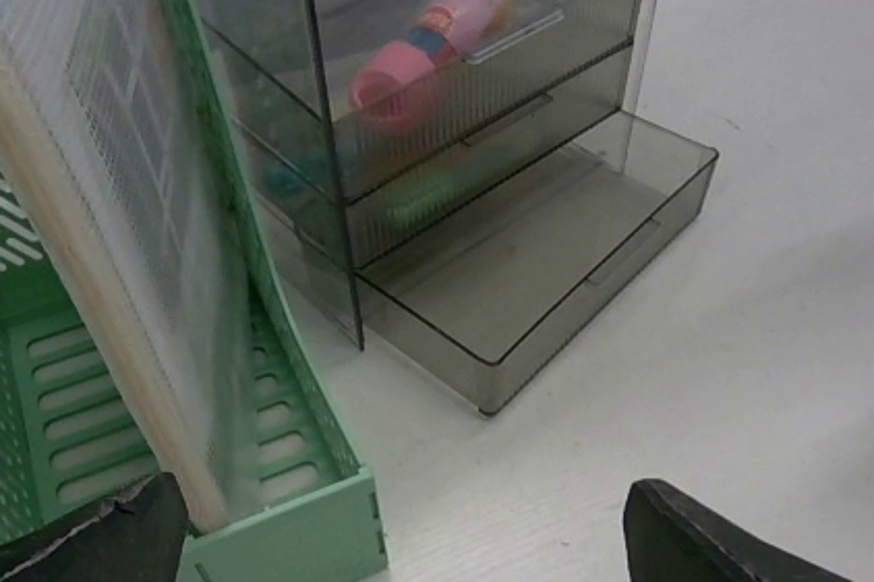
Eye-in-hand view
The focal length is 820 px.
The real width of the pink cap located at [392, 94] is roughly 40 mm.
